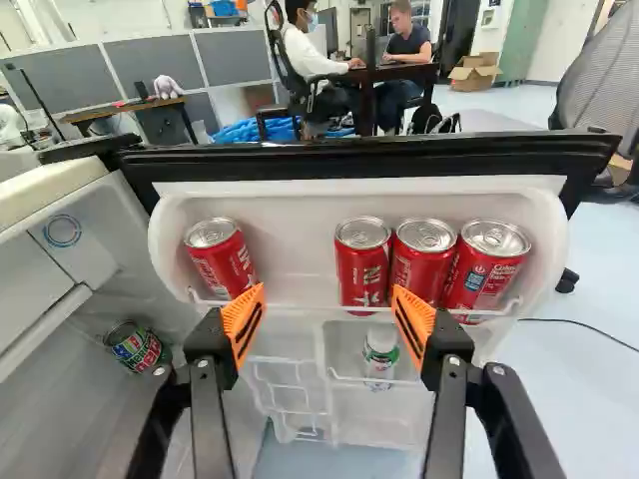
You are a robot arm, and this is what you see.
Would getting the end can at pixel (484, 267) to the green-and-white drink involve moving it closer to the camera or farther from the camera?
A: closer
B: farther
B
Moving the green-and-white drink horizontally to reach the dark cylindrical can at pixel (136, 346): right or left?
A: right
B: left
B
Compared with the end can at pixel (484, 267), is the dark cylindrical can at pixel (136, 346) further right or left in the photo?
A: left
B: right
A
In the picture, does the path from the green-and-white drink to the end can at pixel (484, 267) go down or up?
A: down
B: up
B
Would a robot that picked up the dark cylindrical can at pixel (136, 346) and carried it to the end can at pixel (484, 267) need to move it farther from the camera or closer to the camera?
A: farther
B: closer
B
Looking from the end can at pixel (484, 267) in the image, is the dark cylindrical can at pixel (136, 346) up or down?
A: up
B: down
B
